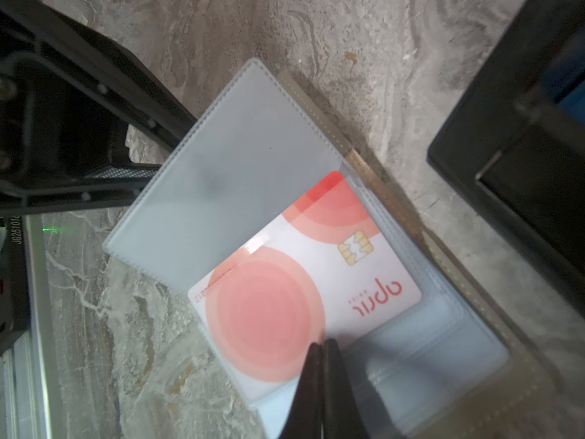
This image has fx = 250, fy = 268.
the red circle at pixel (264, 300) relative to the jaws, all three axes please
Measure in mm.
To get to the red circle at pixel (264, 300): 22 mm to the left, 11 mm up and 16 mm forward.
